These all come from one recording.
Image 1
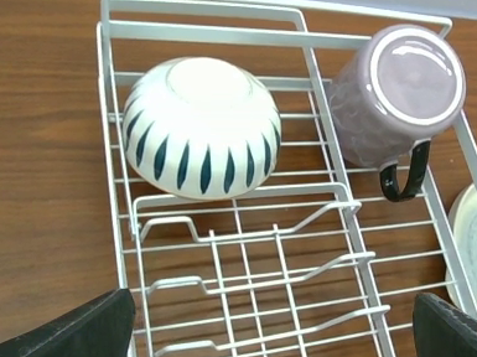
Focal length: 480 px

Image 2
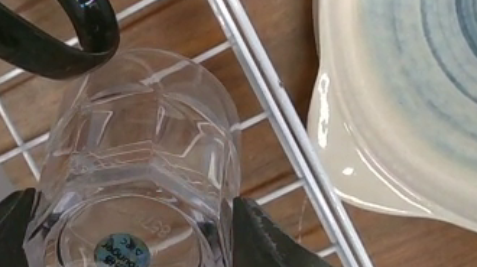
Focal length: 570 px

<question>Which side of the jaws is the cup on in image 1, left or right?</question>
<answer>right</answer>
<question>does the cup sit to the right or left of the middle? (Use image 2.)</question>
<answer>left</answer>
